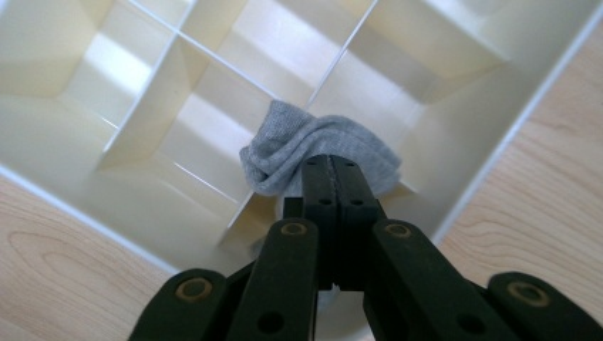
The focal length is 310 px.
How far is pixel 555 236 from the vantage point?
0.18 m

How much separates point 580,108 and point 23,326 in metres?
0.34

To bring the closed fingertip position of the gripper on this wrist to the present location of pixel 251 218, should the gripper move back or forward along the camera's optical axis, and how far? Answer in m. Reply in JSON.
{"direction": "forward", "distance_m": 0.061}

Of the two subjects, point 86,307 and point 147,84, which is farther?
point 86,307

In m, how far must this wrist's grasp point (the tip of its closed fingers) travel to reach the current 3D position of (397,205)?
0.04

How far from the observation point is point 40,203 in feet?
0.56

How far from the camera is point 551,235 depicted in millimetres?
183

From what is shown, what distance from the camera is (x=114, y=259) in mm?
177

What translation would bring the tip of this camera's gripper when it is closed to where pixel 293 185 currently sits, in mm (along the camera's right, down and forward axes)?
(-11, -2, -10)

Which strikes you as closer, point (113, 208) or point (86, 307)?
point (113, 208)

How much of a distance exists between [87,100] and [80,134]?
0.101 feet

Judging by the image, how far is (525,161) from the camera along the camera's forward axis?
0.18 metres

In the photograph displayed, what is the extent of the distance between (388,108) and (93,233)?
18.1 centimetres

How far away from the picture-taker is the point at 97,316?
0.18 m

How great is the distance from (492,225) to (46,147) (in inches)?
8.79

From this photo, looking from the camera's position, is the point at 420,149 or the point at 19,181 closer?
the point at 19,181

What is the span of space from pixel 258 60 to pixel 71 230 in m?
0.14

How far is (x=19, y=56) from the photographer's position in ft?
0.43

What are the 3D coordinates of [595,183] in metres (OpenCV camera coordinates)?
(0.173, 0.008, 0.180)

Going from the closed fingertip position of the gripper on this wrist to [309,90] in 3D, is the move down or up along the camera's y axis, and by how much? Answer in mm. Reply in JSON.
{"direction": "up", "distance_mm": 50}

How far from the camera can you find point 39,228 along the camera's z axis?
174mm

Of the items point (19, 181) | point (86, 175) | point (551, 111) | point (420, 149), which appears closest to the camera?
point (19, 181)

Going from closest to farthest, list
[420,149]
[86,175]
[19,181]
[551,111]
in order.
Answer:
[19,181] < [86,175] < [420,149] < [551,111]

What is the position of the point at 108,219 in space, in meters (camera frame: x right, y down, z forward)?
(-0.062, 0.016, 0.100)

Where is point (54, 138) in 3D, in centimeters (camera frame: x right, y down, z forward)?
(-10.1, -1.3, 12.6)

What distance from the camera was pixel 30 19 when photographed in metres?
0.13

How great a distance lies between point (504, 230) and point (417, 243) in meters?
0.15
